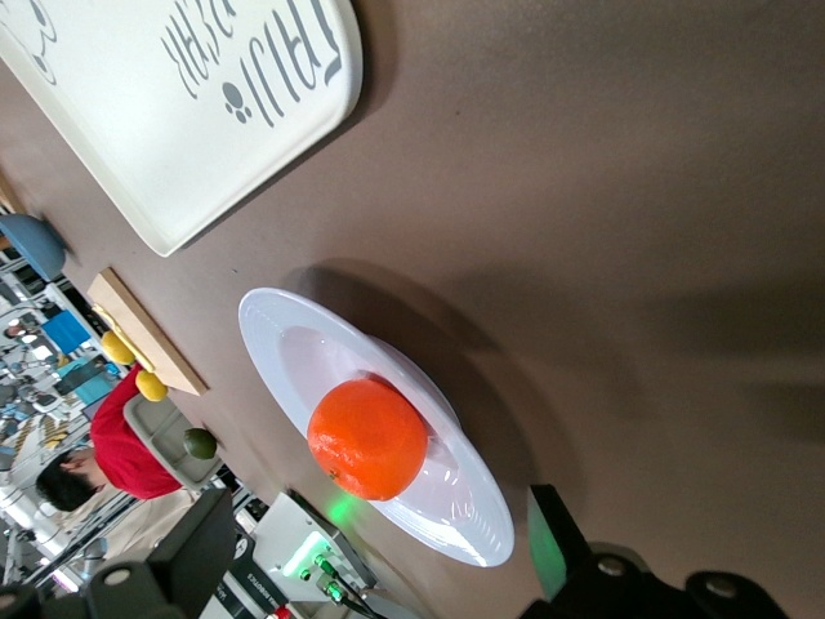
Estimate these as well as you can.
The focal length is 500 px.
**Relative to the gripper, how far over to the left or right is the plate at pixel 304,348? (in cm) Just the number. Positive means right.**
-6.1

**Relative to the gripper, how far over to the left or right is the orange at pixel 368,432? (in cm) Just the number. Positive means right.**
-1.5

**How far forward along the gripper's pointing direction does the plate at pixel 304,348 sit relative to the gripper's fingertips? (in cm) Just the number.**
17.0

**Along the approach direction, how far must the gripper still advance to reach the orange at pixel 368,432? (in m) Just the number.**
0.117

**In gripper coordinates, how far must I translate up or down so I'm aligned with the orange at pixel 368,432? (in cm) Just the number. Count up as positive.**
-2.2

